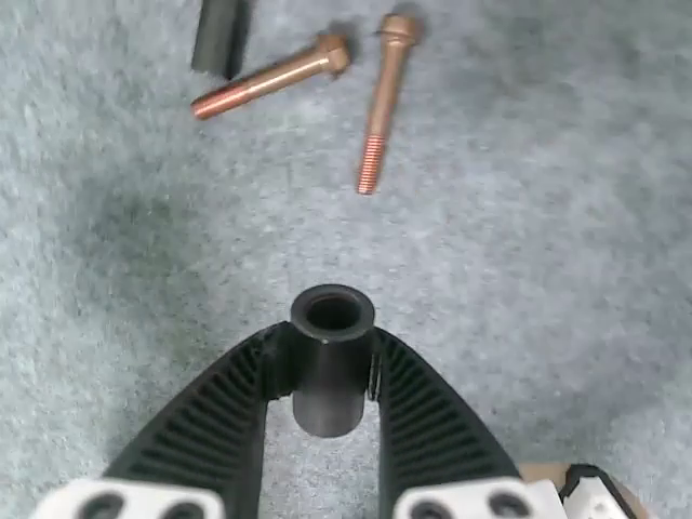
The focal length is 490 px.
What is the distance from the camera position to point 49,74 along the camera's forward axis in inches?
9.00

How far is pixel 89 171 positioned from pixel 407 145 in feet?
0.512

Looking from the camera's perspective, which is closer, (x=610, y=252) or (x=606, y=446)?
(x=610, y=252)

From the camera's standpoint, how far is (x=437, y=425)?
0.307 feet

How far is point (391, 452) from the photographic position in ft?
0.292

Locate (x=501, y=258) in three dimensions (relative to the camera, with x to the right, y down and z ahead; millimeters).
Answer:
(70, 0, 235)

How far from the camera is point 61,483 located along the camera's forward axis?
298mm

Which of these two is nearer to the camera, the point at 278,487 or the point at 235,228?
the point at 235,228

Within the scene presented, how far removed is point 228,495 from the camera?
78mm

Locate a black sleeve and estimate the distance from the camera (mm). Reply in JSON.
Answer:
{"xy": [327, 403], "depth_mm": 123}

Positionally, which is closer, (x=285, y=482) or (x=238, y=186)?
(x=238, y=186)

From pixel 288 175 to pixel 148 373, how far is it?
0.139 meters

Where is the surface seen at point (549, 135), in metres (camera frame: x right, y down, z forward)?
(0.085, -0.055, 0.216)

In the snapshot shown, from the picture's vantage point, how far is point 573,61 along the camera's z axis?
8.13 inches

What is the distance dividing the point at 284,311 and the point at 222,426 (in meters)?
0.163

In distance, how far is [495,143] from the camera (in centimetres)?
21.9

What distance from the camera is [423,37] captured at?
0.209 m

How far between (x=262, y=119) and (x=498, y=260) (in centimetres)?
13.0
